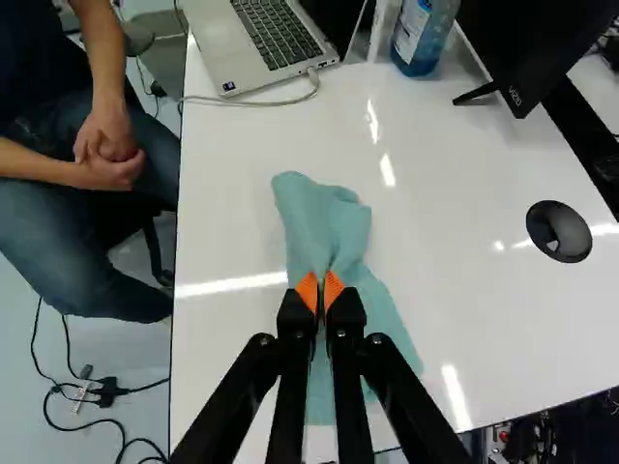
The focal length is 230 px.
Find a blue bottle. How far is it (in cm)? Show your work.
Location: (422, 36)
Endpoints: (394, 27), (445, 42)
Span in pixels = sqrt((445 - 394)**2 + (42 - 27)**2) = 53 px
Real span ~ 8.7 cm
Depth = focal length * real span / span in pixels = 230 * 8.7 / 53 = 37.8 cm
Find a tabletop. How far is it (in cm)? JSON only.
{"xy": [463, 291], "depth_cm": 27.2}
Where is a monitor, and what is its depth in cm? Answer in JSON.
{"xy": [543, 44], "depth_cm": 26.4}
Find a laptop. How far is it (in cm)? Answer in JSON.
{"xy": [267, 44], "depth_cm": 41.3}
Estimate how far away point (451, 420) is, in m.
0.224
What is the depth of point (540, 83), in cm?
27.7
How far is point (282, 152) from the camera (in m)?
0.345
